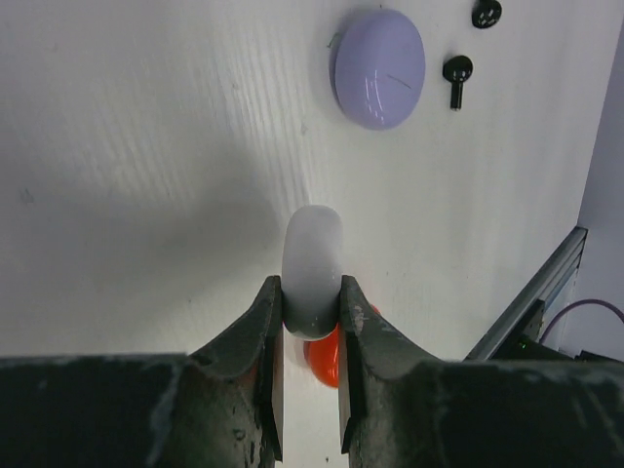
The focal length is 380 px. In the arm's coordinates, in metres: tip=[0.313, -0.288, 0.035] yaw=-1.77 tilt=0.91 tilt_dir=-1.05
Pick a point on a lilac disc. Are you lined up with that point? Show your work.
Lilac disc: at (380, 58)
Where the gripper would land if it went straight down: (273, 264)
Offset right in the image ≈ 0.042 m
Offset up in the image ≈ 0.084 m
Image right, in the arm's axes = (cos(yaw), sin(yaw)) = (cos(-1.77), sin(-1.77)) = (-0.198, -0.980)
Image up, in the arm's axes = (-sin(yaw), cos(yaw)) = (0.980, -0.198)
Move = offset right * image right + offset up * image up = 0.042 * (-0.198, -0.980) + 0.084 * (0.980, -0.198) = (0.074, -0.058) m
Goal = tip + move = (0.313, -0.288) + (0.074, -0.058) = (0.387, -0.346) m
Length of the move = sqrt(0.074^2 + (-0.058)^2) = 0.094 m
Lined up (within 0.02 m)? 0.094 >= 0.02, so no
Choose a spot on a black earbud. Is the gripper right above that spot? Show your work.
Black earbud: at (488, 19)
Where the gripper would land if it went straight down: (273, 264)
Offset right in the image ≈ 0.156 m
Offset up in the image ≈ 0.114 m
Image right, in the arm's axes = (cos(yaw), sin(yaw)) = (cos(-1.77), sin(-1.77)) = (-0.198, -0.980)
Image up, in the arm's axes = (-sin(yaw), cos(yaw)) = (0.980, -0.198)
Move = offset right * image right + offset up * image up = 0.156 * (-0.198, -0.980) + 0.114 * (0.980, -0.198) = (0.081, -0.175) m
Goal = tip + move = (0.313, -0.288) + (0.081, -0.175) = (0.394, -0.463) m
Length of the move = sqrt(0.081^2 + (-0.175)^2) = 0.193 m
Lined up (within 0.02 m)? 0.193 >= 0.02, so no
